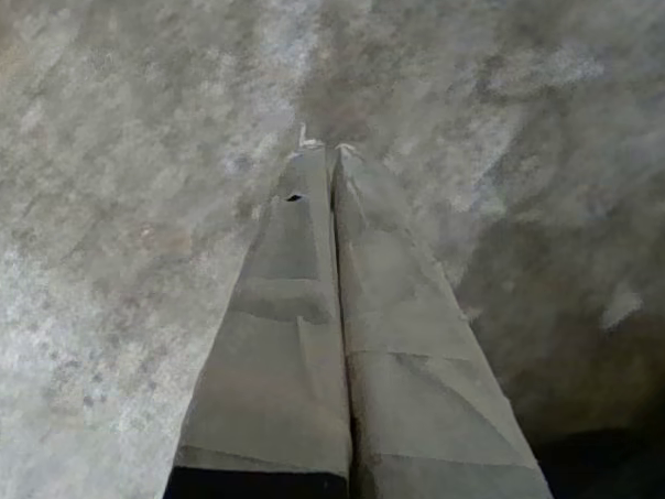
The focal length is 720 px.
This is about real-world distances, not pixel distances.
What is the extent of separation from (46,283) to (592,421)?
426 millimetres

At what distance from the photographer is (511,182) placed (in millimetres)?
517

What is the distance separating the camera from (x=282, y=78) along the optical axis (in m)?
0.485

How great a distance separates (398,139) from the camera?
1.650ft

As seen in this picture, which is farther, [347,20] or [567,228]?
[567,228]

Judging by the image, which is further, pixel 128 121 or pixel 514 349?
pixel 514 349

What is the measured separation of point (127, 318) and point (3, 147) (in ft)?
0.503

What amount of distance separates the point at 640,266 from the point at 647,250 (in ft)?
0.041

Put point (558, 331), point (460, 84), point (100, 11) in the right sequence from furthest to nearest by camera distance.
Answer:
point (558, 331), point (460, 84), point (100, 11)

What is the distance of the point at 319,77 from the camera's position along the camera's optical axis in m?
0.487

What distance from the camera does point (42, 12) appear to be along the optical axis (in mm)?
460

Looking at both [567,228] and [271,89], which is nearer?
[271,89]

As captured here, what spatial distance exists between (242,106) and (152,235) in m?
0.114

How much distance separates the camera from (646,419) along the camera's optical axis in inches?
22.62

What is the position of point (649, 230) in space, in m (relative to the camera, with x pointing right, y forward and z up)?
(0.225, 0.534, 0.015)

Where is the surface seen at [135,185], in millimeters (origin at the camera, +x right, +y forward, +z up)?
(-142, 496, 46)

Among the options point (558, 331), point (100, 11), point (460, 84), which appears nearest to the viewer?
point (100, 11)

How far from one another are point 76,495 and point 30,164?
0.265 metres

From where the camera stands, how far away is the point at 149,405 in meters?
0.540

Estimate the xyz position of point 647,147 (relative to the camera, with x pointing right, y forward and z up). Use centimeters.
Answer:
(21.9, 51.7, 7.3)

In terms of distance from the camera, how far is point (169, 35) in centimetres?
47.1

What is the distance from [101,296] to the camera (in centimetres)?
51.5

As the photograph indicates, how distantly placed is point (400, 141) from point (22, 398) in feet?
1.129
